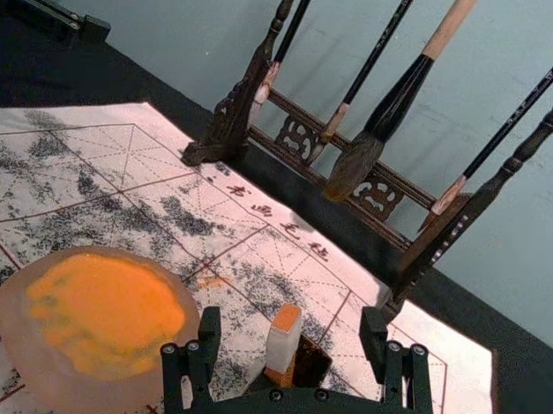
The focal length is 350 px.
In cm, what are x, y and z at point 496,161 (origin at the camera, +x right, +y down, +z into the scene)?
(24.8, -5.1, 39.1)

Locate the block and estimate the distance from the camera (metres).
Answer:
[283,341], 0.148 metres

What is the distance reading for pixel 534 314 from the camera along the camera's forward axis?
0.413 metres

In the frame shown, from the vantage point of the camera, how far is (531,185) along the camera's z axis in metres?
0.383

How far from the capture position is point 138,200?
11.48 inches

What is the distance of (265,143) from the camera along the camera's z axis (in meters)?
0.375

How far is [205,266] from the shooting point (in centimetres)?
26.4

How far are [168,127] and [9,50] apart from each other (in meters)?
0.200

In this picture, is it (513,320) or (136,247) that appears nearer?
(136,247)

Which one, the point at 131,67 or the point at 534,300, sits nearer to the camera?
the point at 534,300

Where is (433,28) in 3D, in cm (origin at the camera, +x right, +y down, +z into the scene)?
(17.5, -20.0, 38.6)

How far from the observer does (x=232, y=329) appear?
22.8cm

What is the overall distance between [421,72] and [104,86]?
37.5cm

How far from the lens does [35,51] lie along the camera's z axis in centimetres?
43.1

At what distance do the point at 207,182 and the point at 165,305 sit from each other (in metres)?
0.183

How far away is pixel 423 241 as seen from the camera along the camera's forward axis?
12.24 inches

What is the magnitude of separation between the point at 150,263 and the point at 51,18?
17.8 cm

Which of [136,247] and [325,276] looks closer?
[136,247]
